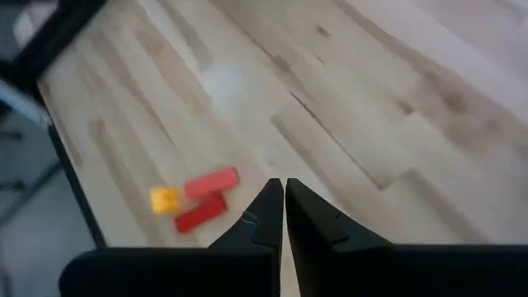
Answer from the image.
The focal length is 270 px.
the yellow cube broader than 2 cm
yes

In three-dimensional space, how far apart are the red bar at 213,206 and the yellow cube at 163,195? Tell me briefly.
Best guess: 6.9 cm.

